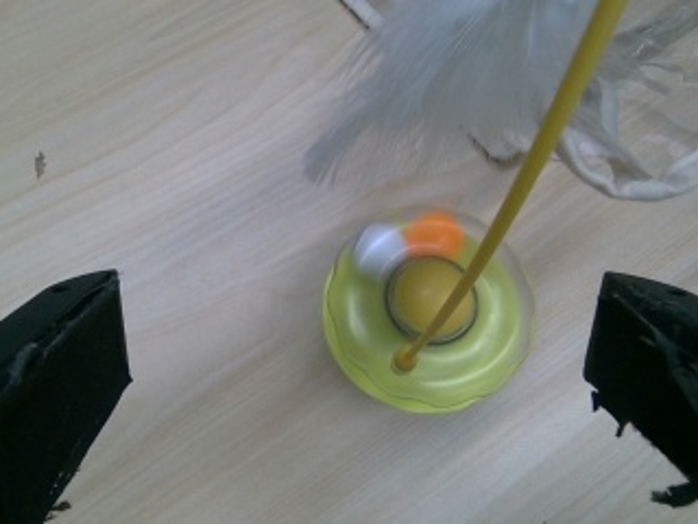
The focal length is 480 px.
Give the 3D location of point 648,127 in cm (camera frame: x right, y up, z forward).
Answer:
(17.8, 8.0, 29.5)

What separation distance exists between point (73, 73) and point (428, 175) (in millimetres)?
219

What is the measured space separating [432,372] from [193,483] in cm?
12.5

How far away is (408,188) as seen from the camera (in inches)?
10.60

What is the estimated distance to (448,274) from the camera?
20.1 centimetres

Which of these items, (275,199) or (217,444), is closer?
(217,444)

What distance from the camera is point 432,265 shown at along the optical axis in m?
0.202

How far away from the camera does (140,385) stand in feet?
0.744

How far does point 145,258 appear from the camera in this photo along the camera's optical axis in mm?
244

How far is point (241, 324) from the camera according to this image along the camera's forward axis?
240 millimetres

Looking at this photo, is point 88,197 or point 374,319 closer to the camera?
point 374,319

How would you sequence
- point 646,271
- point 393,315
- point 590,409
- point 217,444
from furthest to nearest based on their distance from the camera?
point 646,271
point 590,409
point 217,444
point 393,315

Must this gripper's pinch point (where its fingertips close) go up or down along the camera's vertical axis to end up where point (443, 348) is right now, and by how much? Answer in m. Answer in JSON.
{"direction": "down", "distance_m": 0.028}

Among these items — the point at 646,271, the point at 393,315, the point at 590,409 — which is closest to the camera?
the point at 393,315

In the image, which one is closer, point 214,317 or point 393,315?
point 393,315

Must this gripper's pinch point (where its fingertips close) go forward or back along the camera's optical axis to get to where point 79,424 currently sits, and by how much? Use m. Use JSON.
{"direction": "back", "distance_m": 0.043}

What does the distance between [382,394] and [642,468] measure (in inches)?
5.65

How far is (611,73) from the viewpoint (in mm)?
303

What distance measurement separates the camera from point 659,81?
30.4 cm

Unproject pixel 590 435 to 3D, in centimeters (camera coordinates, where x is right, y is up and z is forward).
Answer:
(11.9, -8.6, 24.3)

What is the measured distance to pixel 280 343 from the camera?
24.0 cm

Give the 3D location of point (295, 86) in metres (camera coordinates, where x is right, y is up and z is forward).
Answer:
(-0.032, 0.105, 0.280)

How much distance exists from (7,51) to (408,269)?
0.274 metres

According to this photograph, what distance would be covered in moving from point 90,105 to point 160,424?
185 millimetres

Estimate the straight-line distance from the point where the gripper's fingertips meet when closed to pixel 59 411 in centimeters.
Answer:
6.6

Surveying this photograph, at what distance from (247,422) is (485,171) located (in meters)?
0.188

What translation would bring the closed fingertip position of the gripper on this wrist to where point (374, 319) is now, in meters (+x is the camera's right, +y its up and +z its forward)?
(0.009, -0.016, 0.084)
